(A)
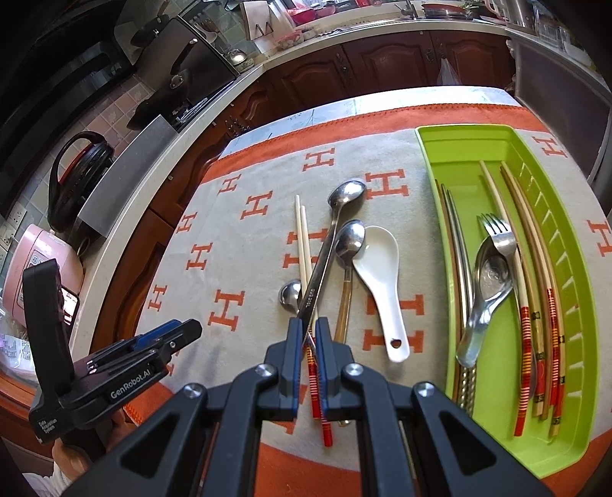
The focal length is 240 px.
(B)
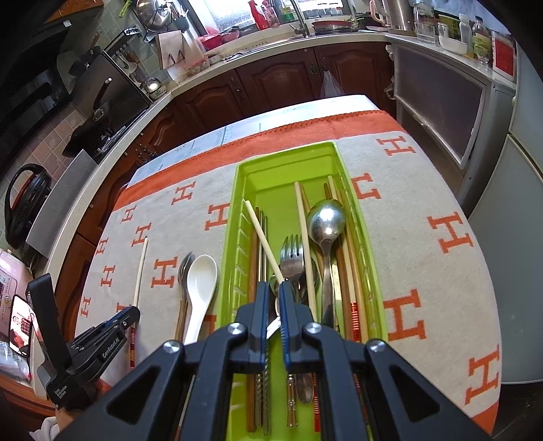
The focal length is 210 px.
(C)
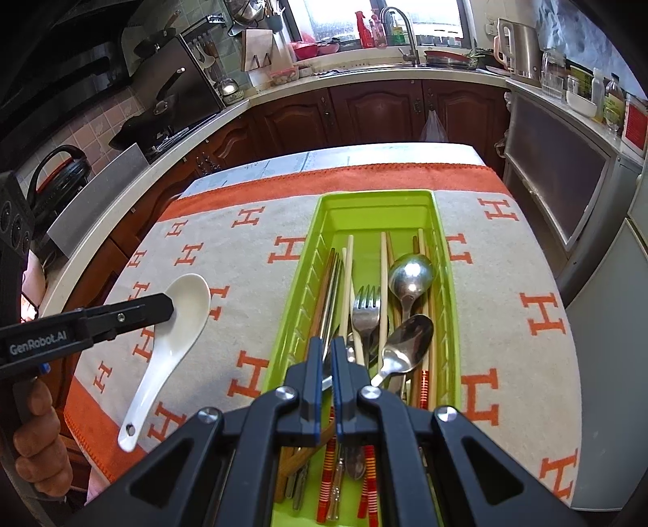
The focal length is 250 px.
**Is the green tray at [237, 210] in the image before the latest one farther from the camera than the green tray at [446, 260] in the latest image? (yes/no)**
yes

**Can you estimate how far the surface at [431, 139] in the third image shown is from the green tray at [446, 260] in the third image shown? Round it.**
90 cm

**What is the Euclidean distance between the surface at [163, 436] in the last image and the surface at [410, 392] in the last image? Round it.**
23 cm

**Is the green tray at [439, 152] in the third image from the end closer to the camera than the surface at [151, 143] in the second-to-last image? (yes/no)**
yes

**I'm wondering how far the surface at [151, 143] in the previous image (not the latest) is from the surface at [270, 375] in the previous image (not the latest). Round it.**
88 cm

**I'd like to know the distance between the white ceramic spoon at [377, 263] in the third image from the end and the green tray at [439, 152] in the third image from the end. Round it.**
15 cm

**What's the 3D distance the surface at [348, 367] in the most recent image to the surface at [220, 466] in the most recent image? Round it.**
6 cm

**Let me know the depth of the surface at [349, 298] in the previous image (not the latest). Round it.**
16 cm

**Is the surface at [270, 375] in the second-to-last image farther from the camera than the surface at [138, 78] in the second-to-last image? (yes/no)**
no

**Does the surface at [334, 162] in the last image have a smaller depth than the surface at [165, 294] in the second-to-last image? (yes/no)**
no

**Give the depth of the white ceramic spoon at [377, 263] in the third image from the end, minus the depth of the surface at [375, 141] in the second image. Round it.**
-7 cm

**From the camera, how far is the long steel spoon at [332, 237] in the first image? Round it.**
22 cm

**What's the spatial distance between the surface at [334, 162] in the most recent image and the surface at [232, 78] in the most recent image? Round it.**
102 cm

